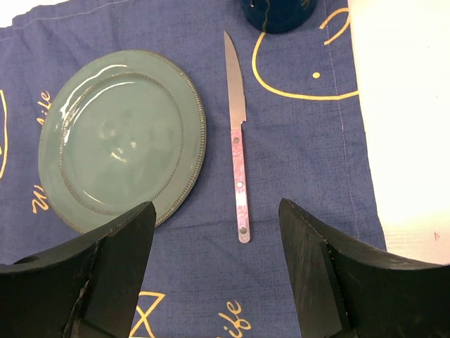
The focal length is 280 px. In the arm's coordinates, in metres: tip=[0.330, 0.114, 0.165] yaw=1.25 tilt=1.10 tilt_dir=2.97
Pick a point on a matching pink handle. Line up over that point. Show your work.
Matching pink handle: at (236, 134)
Spot straight below the gripper: (259, 217)
Error right in the picture ≈ -0.019 m
Error up in the picture ≈ 0.084 m
Picture right, in the arm's axes = (cos(yaw), sin(yaw)) = (cos(1.25), sin(1.25)) = (0.315, 0.949)
Picture up, in the arm's axes = (-sin(yaw), cos(yaw)) = (-0.949, 0.315)
Move = error right · picture right + error up · picture up = -0.019 · (0.315, 0.949) + 0.084 · (-0.949, 0.315) = (-0.086, 0.008) m
New position = tip + move = (0.330, 0.114) + (-0.086, 0.008) = (0.244, 0.122) m
Distance to move = √((-0.086)² + 0.008²) = 0.086 m
Lined up to begin with (within 0.02 m)? 0.086 ≥ 0.02, so no
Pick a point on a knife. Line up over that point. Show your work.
Knife: at (236, 98)
Spot straight below the gripper: (259, 217)
Error right in the picture ≈ -0.018 m
Error up in the picture ≈ 0.125 m
Picture right, in the arm's axes = (cos(yaw), sin(yaw)) = (cos(1.25), sin(1.25)) = (0.315, 0.949)
Picture up, in the arm's axes = (-sin(yaw), cos(yaw)) = (-0.949, 0.315)
Move = error right · picture right + error up · picture up = -0.018 · (0.315, 0.949) + 0.125 · (-0.949, 0.315) = (-0.124, 0.022) m
New position = tip + move = (0.330, 0.114) + (-0.124, 0.022) = (0.206, 0.136) m
Distance to move = √((-0.124)² + 0.022²) = 0.126 m
Lined up to begin with (within 0.02 m)? 0.126 ≥ 0.02, so no
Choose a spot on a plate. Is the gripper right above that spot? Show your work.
Plate: at (122, 144)
Spot straight below the gripper: (259, 217)
Error right in the picture ≈ -0.155 m
Error up in the picture ≈ 0.086 m
Picture right, in the arm's axes = (cos(yaw), sin(yaw)) = (cos(1.25), sin(1.25)) = (0.315, 0.949)
Picture up, in the arm's axes = (-sin(yaw), cos(yaw)) = (-0.949, 0.315)
Move = error right · picture right + error up · picture up = -0.155 · (0.315, 0.949) + 0.086 · (-0.949, 0.315) = (-0.130, -0.120) m
New position = tip + move = (0.330, 0.114) + (-0.130, -0.120) = (0.200, -0.006) m
Distance to move = √((-0.130)² + (-0.120)²) = 0.177 m
Lined up (within 0.02 m)? 0.177 ≥ 0.02, so no
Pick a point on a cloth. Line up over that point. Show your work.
Cloth: at (211, 285)
Spot straight below the gripper: (259, 217)
Error right in the picture ≈ -0.050 m
Error up in the picture ≈ -0.066 m
Picture right, in the arm's axes = (cos(yaw), sin(yaw)) = (cos(1.25), sin(1.25)) = (0.315, 0.949)
Picture up, in the arm's axes = (-sin(yaw), cos(yaw)) = (-0.949, 0.315)
Move = error right · picture right + error up · picture up = -0.050 · (0.315, 0.949) + (-0.066) · (-0.949, 0.315) = (0.047, -0.068) m
New position = tip + move = (0.330, 0.114) + (0.047, -0.068) = (0.377, 0.046) m
Distance to move = √(0.047² + (-0.068)²) = 0.083 m
Lined up to begin with (within 0.02 m)? 0.083 ≥ 0.02, so no
